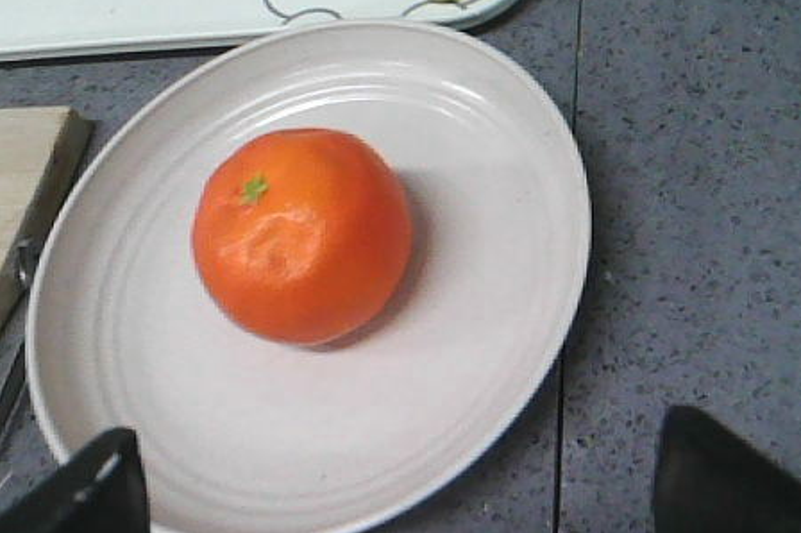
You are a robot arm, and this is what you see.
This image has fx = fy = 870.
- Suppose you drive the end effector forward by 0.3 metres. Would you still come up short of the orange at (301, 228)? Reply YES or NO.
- NO
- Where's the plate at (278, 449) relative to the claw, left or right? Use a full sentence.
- Compared with the jaws, the plate at (278, 449) is off to the left.
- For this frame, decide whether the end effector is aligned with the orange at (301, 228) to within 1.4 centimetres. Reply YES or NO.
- NO
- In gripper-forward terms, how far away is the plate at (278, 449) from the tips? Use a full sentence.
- Along where the gripper points, the separation between its tips and the plate at (278, 449) is 14.0 centimetres.
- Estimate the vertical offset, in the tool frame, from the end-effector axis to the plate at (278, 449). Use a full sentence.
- For the arm to point straight at the plate at (278, 449), its up/down shift in the gripper's frame is 8.8 centimetres down.
